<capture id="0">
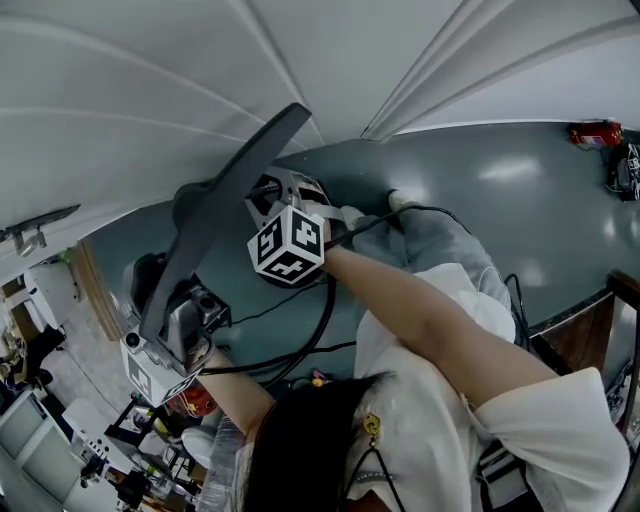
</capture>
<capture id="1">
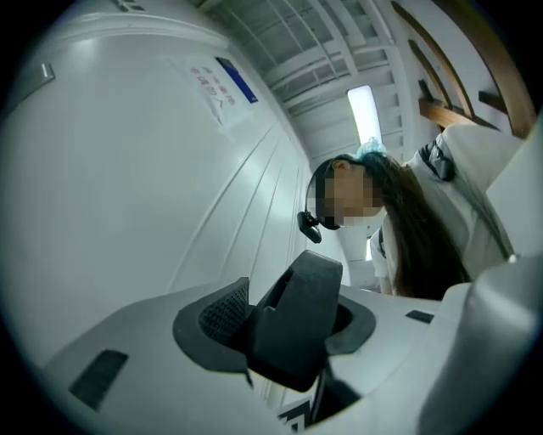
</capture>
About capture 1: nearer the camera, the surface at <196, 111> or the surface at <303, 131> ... the surface at <196, 111>
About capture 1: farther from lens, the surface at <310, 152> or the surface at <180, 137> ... the surface at <310, 152>
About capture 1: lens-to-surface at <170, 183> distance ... 17 cm
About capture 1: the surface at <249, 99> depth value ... 45 cm
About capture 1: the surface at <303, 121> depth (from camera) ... 110 cm
